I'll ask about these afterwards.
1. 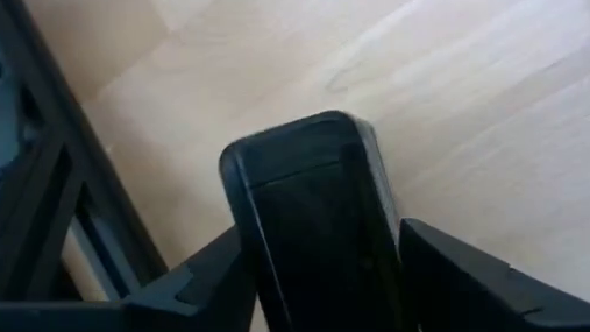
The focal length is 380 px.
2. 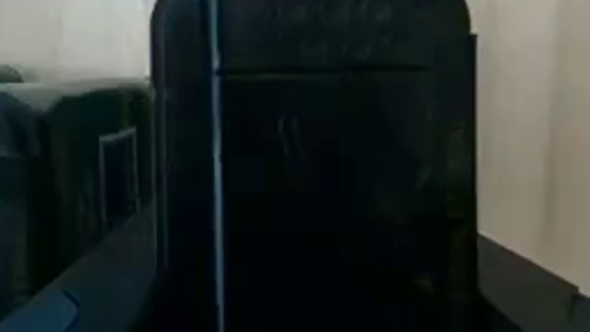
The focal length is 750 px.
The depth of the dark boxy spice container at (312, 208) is 3 in.
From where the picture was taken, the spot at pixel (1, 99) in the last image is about 3 in away.
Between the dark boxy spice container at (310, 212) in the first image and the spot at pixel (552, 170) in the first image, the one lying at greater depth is the spot at pixel (552, 170) in the first image.
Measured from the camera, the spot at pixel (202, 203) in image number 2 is 3 in away.
